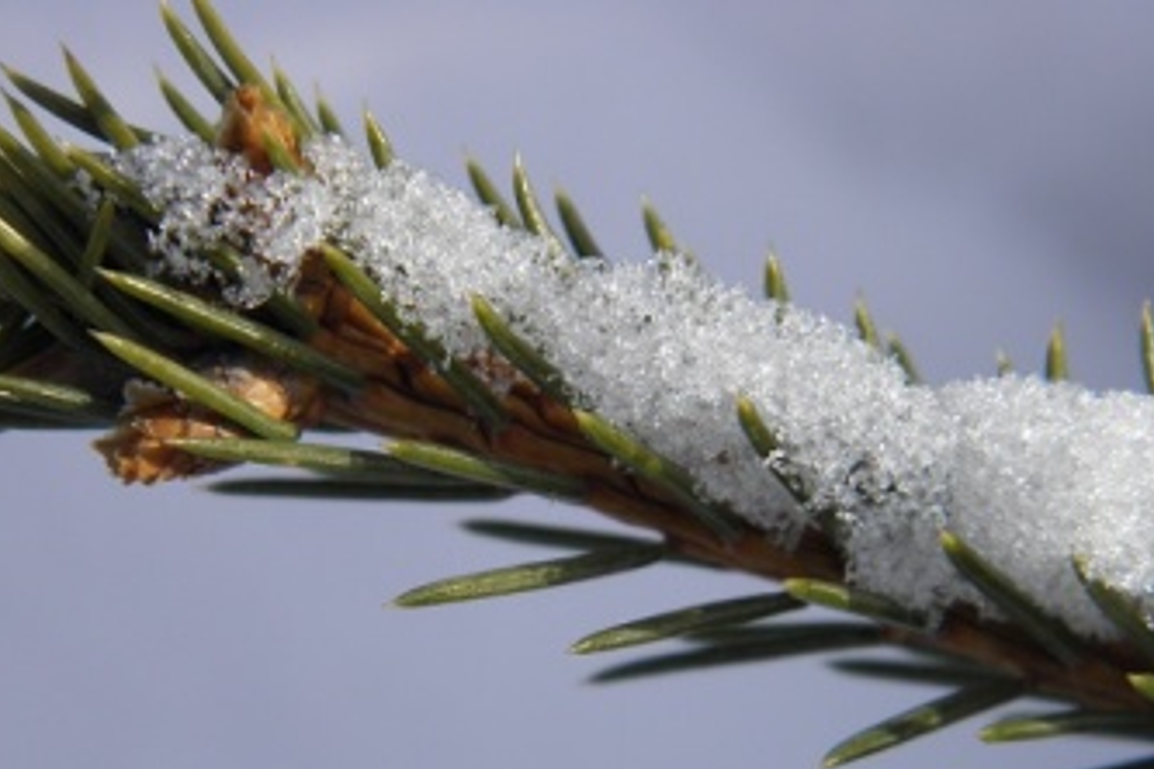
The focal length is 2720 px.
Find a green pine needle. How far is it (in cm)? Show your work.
Location: (531, 576)
Opposite edges: (393, 600), (663, 552)
Apparent size = sqrt((663 - 393)**2 + (600 - 552)**2) = 274 px
Real size ~ 1.4 cm
Distance = focal length * real size / apparent size = 2720 * 1.4 / 274 = 13.9 cm
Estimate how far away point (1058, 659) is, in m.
0.140
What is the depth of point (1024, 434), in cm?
13.8
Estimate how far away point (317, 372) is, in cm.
13.8
